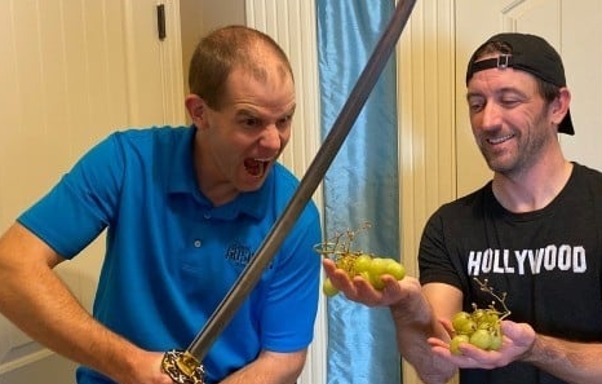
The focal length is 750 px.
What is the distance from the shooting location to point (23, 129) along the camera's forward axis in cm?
166

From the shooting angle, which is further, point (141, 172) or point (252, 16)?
point (252, 16)

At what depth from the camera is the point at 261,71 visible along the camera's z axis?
131 centimetres

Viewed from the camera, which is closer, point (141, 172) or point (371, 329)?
point (141, 172)

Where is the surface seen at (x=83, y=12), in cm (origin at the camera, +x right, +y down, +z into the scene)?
(-51, -42, 184)

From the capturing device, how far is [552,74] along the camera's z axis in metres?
1.36

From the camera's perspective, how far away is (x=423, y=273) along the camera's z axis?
147 cm

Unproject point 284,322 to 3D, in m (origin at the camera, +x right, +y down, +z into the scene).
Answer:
(-0.03, 0.25, 1.43)

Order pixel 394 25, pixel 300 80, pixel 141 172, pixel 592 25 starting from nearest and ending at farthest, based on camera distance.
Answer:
pixel 394 25
pixel 141 172
pixel 592 25
pixel 300 80

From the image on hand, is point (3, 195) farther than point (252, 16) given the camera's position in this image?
No

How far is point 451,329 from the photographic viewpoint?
122 cm

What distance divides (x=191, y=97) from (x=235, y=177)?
0.16 metres

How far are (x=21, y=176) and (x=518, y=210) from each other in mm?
1040

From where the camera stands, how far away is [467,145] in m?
1.88

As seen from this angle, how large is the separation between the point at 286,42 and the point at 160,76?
356mm

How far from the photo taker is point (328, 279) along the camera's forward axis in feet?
3.71

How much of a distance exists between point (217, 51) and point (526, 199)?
63cm

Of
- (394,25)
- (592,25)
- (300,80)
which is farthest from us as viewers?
(300,80)

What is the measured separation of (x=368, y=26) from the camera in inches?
77.8

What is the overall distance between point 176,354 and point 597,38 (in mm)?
1254

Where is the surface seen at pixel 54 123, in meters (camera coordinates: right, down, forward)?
(-0.55, -0.15, 1.74)

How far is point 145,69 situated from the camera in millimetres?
2045

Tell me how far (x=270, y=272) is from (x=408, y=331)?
0.29 meters
